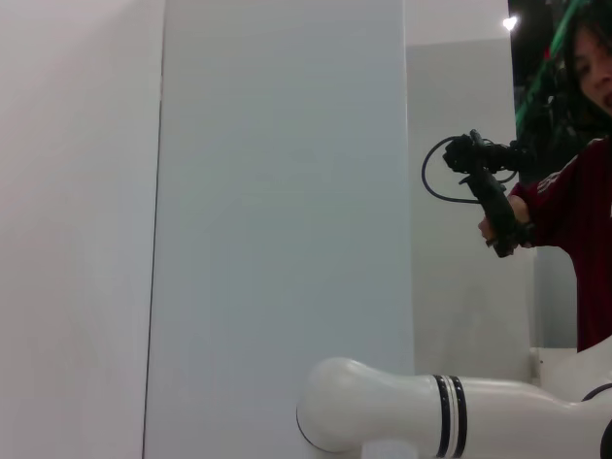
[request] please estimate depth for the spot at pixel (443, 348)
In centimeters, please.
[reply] Somewhere near 188.3cm.
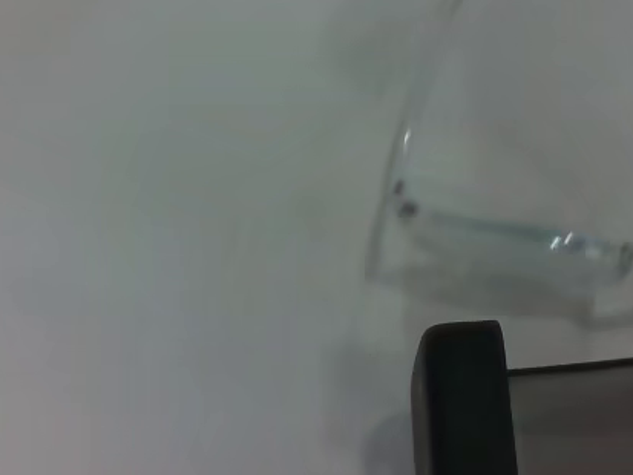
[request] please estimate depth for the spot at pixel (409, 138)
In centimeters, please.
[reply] Somewhere near 32.7cm.
